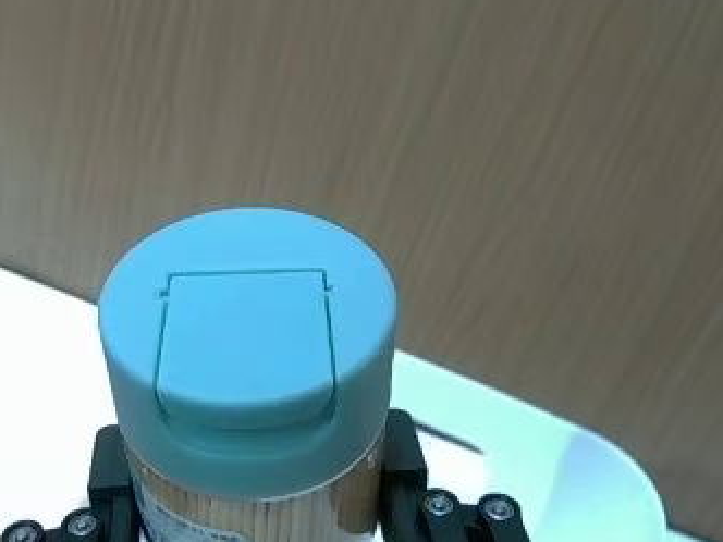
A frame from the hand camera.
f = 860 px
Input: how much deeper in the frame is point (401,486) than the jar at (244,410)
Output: Roughly 3.7 centimetres.
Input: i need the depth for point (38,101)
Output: Roughly 45.9 centimetres.
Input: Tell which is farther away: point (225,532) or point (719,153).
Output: Point (719,153).
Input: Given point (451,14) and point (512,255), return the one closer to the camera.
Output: Point (451,14).
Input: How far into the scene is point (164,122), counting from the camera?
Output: Roughly 45.2 centimetres.
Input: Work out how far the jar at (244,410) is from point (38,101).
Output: Roughly 40.1 centimetres.
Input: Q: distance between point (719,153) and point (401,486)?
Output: Roughly 31.5 centimetres.
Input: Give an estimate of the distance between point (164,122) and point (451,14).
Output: Roughly 16.3 centimetres.
